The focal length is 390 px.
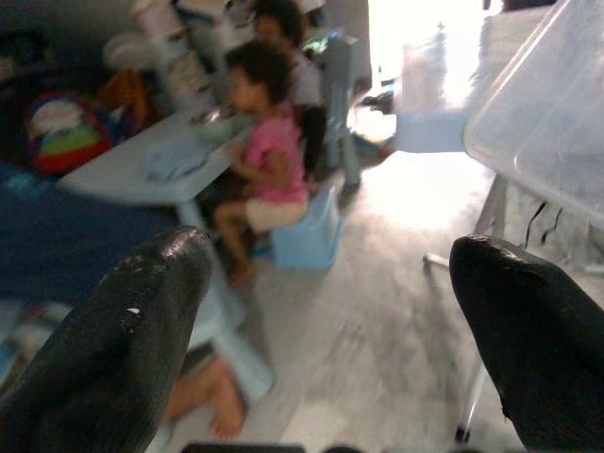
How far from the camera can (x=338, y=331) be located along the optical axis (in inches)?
41.68

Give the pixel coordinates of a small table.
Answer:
[132,170]

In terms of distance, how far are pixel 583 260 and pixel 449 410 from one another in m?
0.697

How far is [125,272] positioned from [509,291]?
74 mm

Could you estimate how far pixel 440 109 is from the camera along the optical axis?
0.334m

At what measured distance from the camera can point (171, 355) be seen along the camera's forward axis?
0.249 feet

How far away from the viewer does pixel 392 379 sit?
3.010 feet

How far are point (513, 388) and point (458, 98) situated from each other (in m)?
0.333

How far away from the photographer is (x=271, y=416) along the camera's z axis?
2.914ft

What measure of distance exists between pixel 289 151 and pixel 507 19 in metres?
0.620

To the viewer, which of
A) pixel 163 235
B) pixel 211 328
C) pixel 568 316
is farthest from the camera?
pixel 211 328

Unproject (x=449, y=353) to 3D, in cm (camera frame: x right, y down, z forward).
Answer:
(35.9, 32.2, 95.3)

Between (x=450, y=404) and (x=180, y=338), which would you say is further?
(x=450, y=404)

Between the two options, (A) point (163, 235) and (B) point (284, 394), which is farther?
(B) point (284, 394)

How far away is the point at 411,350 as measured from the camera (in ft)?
3.194

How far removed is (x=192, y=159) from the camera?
1050 mm

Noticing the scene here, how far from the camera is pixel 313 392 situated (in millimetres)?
922

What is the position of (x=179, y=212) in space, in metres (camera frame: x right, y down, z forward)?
(-0.330, -0.030, 1.005)
